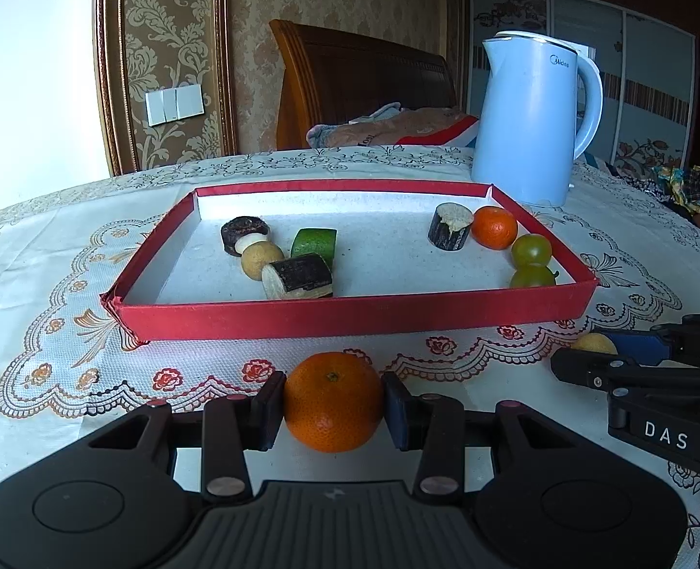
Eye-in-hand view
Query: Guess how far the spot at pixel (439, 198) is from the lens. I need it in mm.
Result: 371 mm
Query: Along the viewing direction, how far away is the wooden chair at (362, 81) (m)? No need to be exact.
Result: 1.41 m
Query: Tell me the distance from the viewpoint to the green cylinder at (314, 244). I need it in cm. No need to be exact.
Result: 25 cm
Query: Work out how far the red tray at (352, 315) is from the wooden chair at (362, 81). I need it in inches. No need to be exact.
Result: 59 in
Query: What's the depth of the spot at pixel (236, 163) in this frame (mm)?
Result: 551 mm
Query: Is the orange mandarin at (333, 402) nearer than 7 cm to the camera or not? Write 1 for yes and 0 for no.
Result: 0
